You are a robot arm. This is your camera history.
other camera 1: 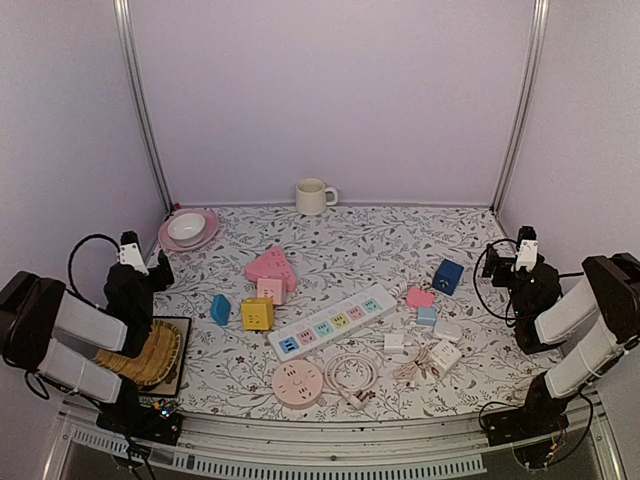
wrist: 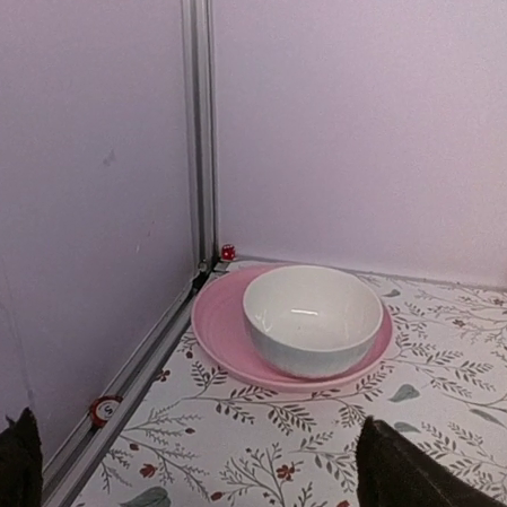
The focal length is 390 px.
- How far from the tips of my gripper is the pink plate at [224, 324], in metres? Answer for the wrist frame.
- 0.275 metres
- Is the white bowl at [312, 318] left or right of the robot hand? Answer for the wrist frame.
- right
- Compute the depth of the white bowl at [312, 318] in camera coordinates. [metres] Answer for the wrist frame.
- 0.338 metres
